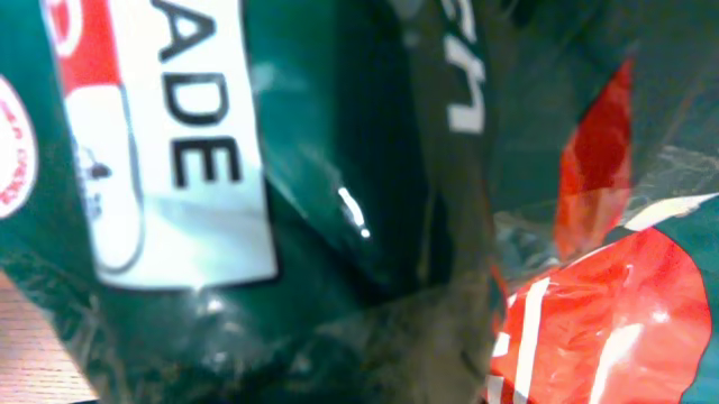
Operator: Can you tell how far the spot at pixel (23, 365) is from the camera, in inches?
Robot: 6.9
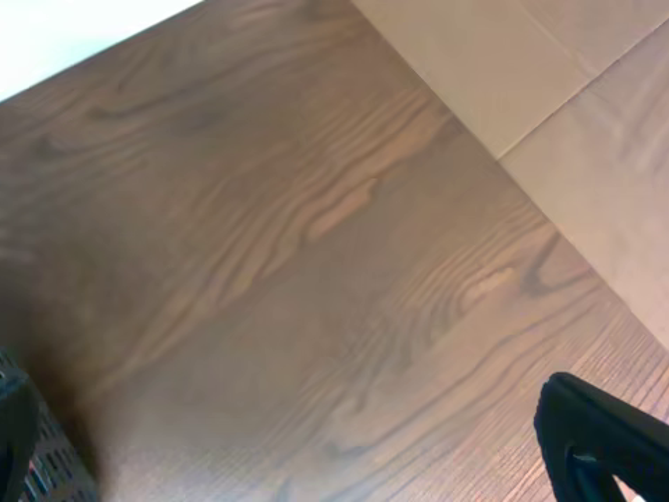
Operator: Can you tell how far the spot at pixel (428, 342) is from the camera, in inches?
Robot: 20.9
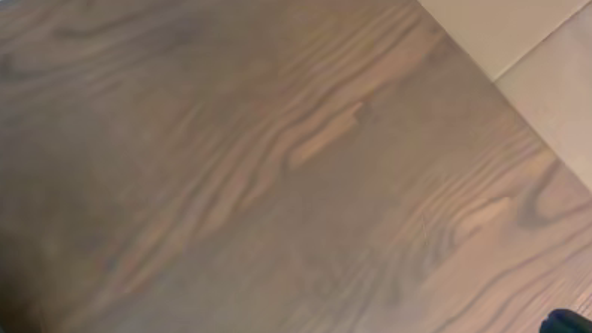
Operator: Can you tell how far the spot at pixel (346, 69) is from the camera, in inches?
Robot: 22.9
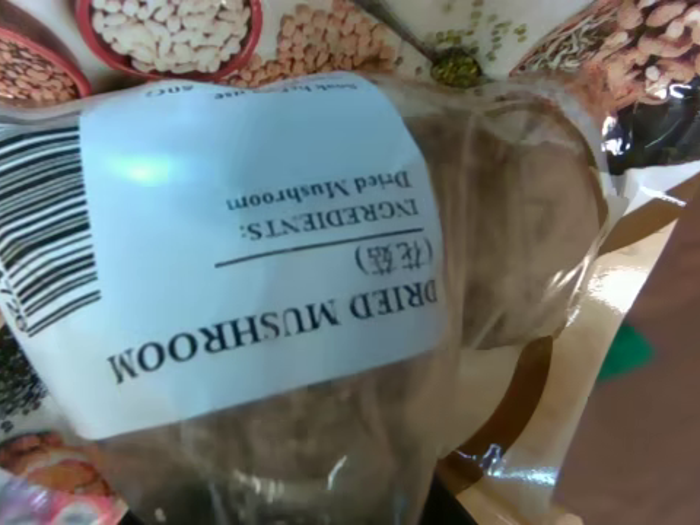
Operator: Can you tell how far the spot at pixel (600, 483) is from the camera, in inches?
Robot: 16.9
